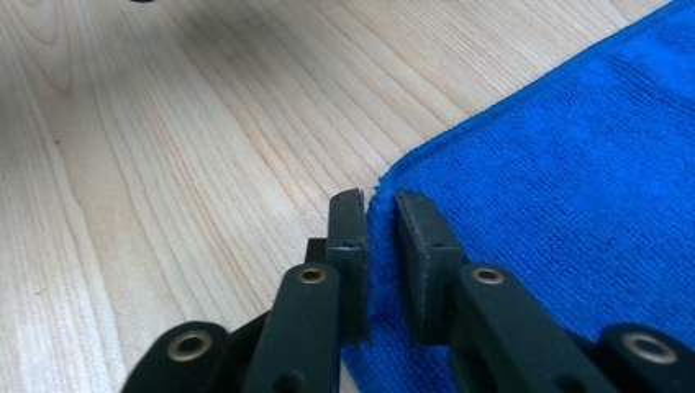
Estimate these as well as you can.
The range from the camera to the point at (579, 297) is 87 millimeters.
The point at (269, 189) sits 131 millimeters from the camera.
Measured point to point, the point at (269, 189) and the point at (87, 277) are 68 millimeters apart.
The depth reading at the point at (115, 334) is 111 millimeters.
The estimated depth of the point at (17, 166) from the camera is 145 millimeters.
